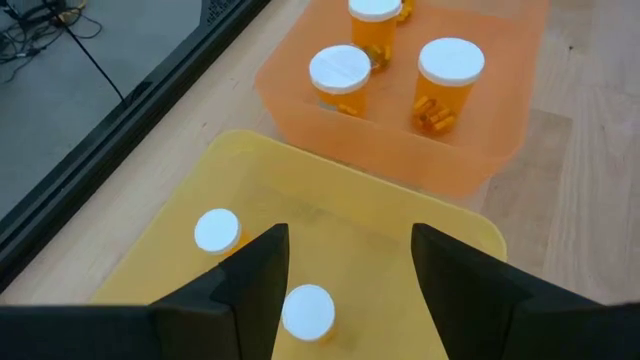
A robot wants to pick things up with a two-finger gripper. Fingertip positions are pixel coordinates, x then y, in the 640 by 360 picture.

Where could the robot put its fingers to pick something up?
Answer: [[401, 79], [486, 98]]

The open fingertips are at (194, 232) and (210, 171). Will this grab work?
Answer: No

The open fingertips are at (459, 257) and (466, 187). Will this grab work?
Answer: No

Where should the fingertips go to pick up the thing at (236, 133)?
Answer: [[331, 216], [338, 160]]

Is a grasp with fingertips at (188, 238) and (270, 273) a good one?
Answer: Yes

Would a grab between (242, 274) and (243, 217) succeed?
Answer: Yes

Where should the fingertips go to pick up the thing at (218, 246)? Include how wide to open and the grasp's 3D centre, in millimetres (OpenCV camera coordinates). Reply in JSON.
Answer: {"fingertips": [[204, 274], [260, 219]], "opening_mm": 49, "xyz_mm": [-58, 41, 210]}

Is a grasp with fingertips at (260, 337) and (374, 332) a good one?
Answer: Yes

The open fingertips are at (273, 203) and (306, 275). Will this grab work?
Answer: No

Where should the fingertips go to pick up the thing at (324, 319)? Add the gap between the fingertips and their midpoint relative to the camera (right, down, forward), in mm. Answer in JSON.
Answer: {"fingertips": [[283, 352], [347, 291]], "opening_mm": 49, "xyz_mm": [-4, 79, 184]}

